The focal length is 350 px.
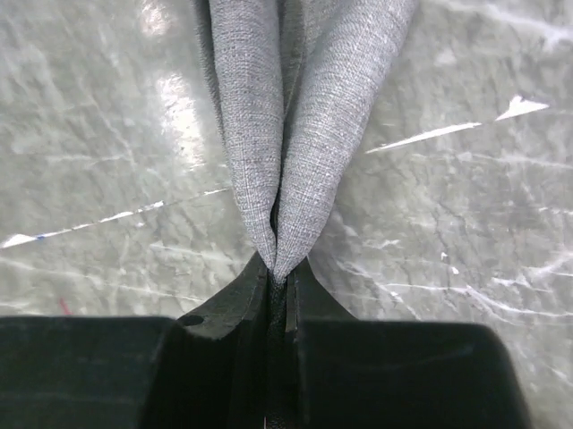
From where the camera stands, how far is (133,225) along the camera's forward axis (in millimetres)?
207

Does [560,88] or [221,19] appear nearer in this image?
[221,19]

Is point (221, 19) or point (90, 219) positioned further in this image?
point (90, 219)

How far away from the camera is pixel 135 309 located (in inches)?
8.45

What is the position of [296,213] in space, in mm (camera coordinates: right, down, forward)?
(1, 0, 128)

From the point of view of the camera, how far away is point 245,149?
0.130 meters

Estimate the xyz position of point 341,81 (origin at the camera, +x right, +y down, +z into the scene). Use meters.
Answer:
(0.018, -0.050, 0.134)

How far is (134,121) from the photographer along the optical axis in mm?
199

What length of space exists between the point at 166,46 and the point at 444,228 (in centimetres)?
18.5

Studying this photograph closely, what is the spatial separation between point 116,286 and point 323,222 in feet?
0.488

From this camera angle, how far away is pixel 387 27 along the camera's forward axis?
0.453ft

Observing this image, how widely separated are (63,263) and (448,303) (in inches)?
9.16

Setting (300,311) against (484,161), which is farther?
(484,161)

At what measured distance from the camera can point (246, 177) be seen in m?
0.129

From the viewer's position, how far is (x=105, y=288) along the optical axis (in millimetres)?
214

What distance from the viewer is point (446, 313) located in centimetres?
20.5

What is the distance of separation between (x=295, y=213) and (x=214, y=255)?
0.313 feet
